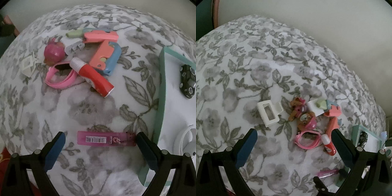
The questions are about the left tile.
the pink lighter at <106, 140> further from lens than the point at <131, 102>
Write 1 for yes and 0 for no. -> 0
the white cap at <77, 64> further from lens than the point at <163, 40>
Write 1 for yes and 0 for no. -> 0
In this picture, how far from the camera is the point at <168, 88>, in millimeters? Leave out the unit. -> 127
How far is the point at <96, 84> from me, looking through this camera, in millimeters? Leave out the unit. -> 123
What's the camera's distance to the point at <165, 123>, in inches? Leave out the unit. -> 4.4
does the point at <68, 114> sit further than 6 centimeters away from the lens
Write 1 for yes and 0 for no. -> 1
